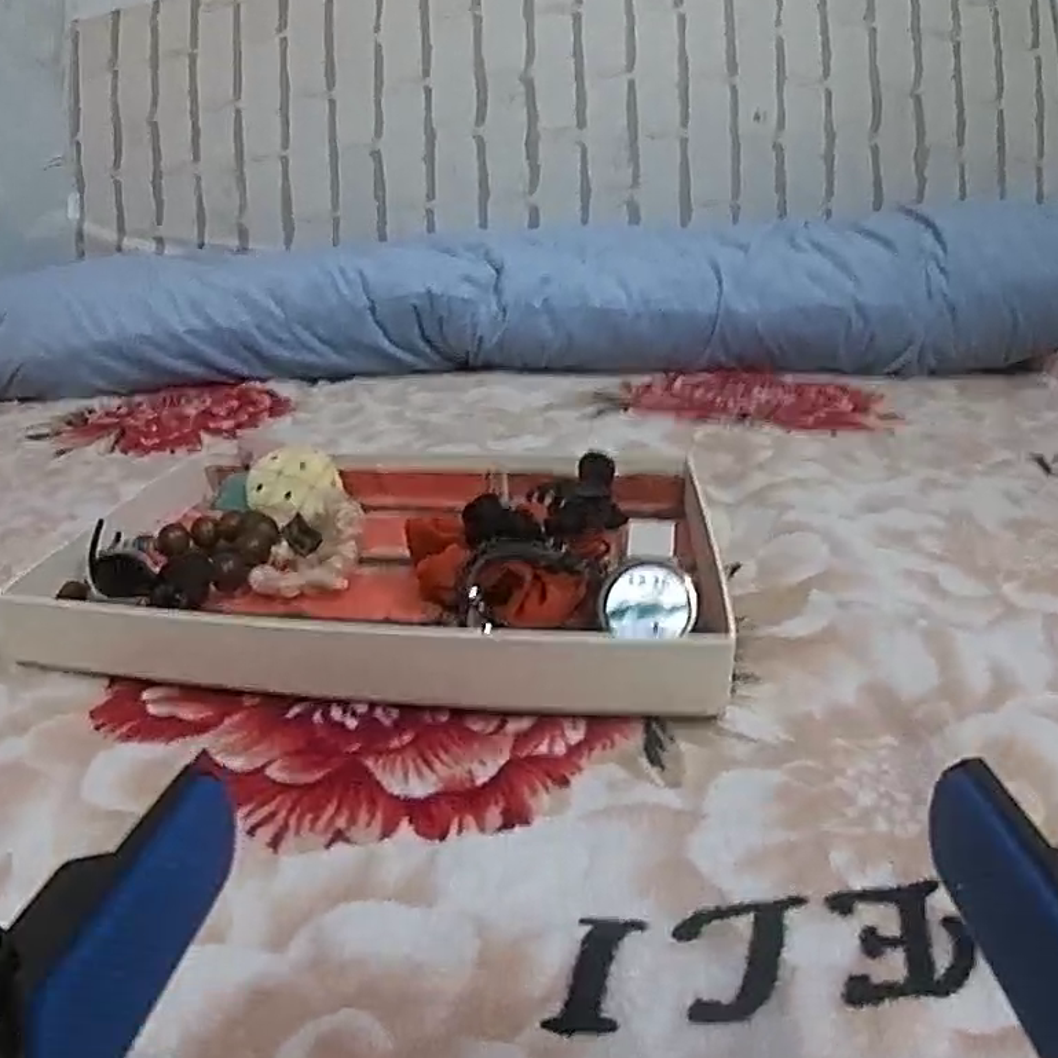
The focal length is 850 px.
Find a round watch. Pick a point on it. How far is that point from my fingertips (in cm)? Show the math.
Where the fingertips would meet: pixel (585, 751), depth ≈ 12.9 cm
Round watch: pixel (647, 599), depth ≈ 35.3 cm
Ahead = object depth - fingertip depth = 35.3 - 12.9 = 22.4 cm
Right of the fingertips ≈ 2.8 cm
Down from the fingertips ≈ -0.3 cm
Total distance = √(ahead² + right² + down²) = √(22.4² + 2.8² + (-0.3)²) = 22.6 cm
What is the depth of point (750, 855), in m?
0.25
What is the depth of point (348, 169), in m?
1.27
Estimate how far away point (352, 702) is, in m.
0.33
